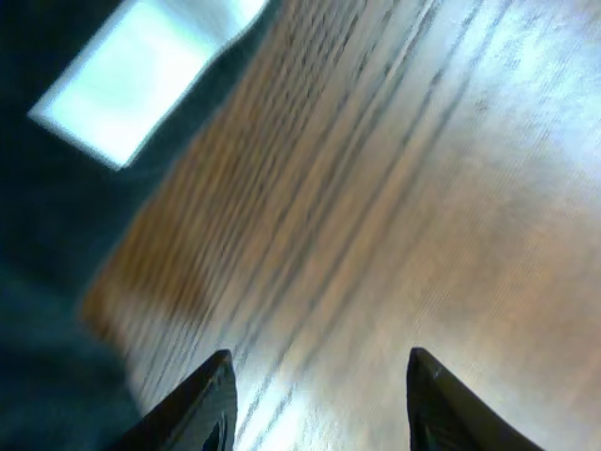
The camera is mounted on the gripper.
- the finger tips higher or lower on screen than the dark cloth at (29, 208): Lower.
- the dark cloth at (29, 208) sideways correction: 4.6 centimeters left.
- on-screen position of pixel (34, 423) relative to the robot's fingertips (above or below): Below.
